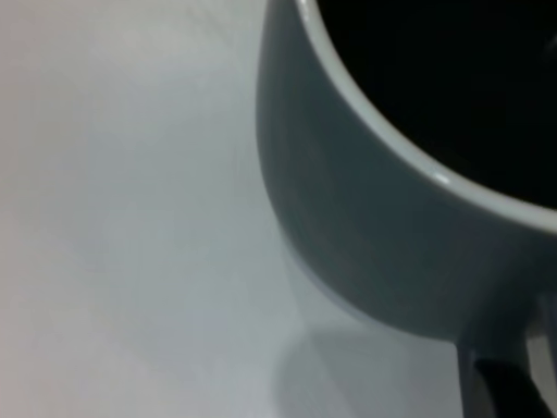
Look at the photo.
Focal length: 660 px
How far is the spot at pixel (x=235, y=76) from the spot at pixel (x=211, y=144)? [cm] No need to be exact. Close to 2 centimeters.
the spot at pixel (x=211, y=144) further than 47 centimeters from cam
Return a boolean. false
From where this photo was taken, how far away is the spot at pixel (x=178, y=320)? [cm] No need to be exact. Maybe 18 centimeters.
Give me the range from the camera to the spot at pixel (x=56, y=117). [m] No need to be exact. About 0.20 meters.
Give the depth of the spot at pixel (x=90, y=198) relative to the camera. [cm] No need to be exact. The depth is 19 centimeters.
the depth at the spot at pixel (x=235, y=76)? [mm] Somewhere near 204 millimeters.
